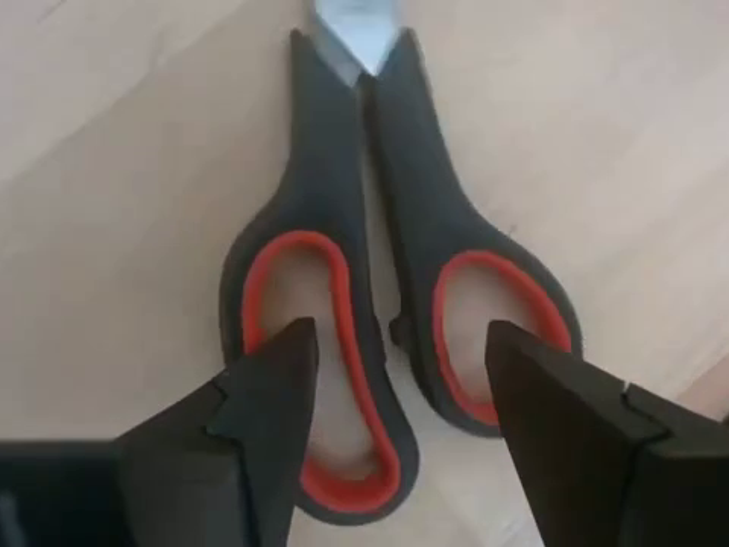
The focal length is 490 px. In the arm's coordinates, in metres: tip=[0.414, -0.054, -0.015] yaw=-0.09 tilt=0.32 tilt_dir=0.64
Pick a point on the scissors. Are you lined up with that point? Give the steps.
Scissors: pixel (360, 88)
Going straight down, the gripper lands at: (398, 355)
Gap right in the image ≈ -0.010 m
Gap up in the image ≈ 0.054 m
Image right, in the arm's axes = (cos(yaw), sin(yaw)) = (cos(-0.09), sin(-0.09)) = (0.996, -0.090)
Image up, in the arm's axes = (-sin(yaw), cos(yaw)) = (0.090, 0.996)
Move = gap right * image right + gap up * image up = -0.010 * (0.996, -0.090) + 0.054 * (0.090, 0.996) = (-0.005, 0.055) m
New position = tip + move = (0.414, -0.054) + (-0.005, 0.055) = (0.409, 0.001) m
Distance to move = sqrt((-0.005)^2 + 0.055^2) = 0.055 m
Lined up (within 0.02 m)? 0.055 >= 0.02, so no
